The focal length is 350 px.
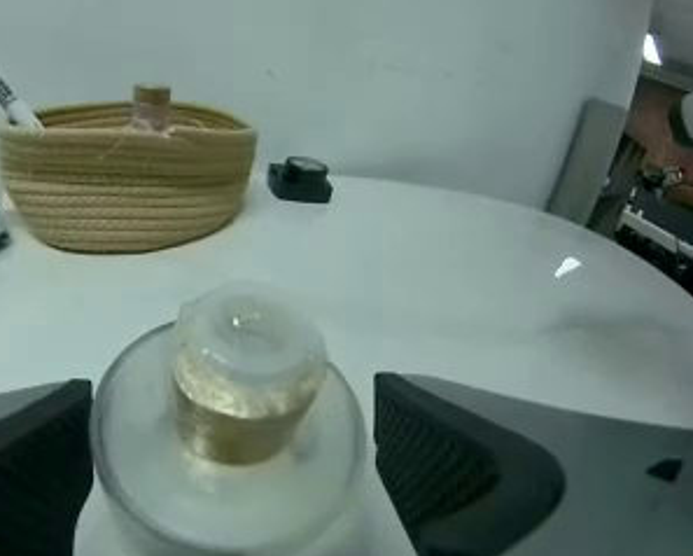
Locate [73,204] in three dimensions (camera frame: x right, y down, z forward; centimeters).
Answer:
(-17.9, -4.4, 18.4)

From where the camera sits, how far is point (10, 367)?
12.2cm

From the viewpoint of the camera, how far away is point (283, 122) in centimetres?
40.8

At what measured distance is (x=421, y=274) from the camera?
331 mm

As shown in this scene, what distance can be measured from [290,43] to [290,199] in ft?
0.614

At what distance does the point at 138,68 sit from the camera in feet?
0.858

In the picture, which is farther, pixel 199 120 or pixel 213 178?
pixel 199 120

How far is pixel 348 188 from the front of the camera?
1.551ft

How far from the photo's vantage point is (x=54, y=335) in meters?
0.148

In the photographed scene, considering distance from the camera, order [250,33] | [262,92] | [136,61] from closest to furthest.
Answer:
[136,61], [250,33], [262,92]

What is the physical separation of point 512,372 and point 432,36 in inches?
19.18

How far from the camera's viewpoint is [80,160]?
17.2cm

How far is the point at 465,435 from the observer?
0.211ft

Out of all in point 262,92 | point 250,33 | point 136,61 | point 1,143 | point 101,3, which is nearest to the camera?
point 1,143

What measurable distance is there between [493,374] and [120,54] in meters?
0.410

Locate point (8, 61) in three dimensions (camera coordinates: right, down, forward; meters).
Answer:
(-0.287, -0.186, 0.175)

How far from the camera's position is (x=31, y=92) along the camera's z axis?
0.673ft

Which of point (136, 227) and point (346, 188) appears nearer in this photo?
point (136, 227)

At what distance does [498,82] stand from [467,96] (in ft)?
0.354

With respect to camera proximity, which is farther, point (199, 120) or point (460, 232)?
point (460, 232)

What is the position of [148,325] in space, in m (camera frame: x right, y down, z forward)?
(-0.111, 0.031, 0.182)

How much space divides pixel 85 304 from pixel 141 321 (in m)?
0.038

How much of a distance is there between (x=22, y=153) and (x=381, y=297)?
28.0 cm
